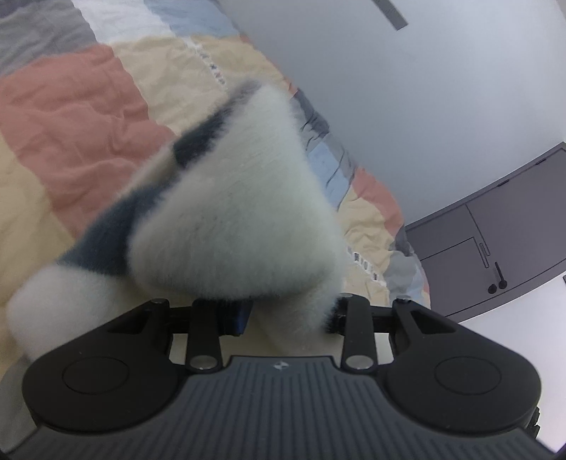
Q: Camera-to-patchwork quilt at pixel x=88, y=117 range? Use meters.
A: about 0.192 m
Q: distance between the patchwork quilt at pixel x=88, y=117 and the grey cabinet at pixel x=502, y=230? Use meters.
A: about 1.895 m
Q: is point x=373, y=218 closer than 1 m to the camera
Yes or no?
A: yes
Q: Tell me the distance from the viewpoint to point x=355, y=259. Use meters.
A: about 0.545 m
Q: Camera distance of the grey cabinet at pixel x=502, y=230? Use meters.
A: about 1.237 m
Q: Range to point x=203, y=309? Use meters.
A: about 0.090 m
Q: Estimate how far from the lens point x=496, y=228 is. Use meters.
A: about 1.290 m
